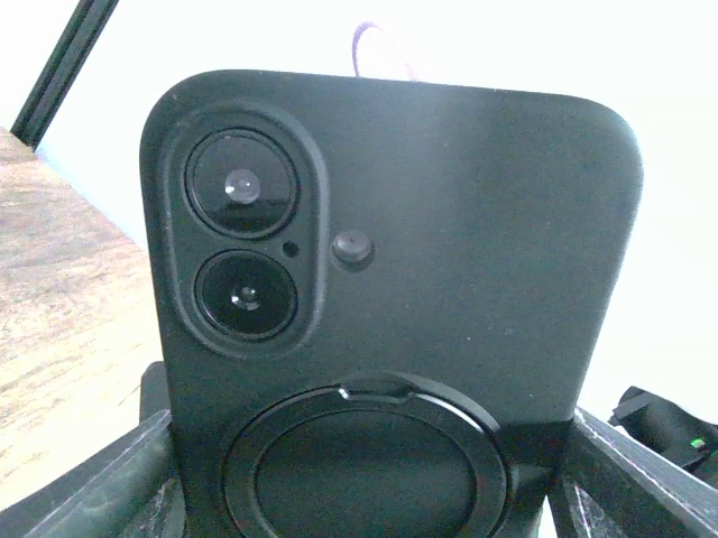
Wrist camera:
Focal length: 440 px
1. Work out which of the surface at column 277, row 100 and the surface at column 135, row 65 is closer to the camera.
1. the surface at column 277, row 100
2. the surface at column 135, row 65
1
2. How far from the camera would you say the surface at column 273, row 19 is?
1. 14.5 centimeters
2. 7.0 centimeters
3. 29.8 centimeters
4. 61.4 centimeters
4
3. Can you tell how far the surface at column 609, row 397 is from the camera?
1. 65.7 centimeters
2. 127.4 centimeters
1
